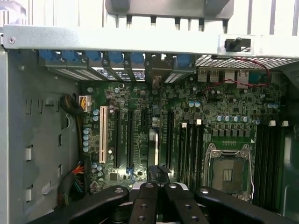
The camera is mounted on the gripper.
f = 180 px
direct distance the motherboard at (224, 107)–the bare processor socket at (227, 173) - 0.105 meters
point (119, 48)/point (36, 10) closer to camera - point (119, 48)
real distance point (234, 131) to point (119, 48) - 0.227 meters
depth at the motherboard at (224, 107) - 0.288 meters
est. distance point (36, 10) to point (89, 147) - 0.235 meters
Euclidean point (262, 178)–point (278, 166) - 0.032 meters
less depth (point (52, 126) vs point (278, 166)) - point (52, 126)
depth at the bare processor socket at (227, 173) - 0.291 meters
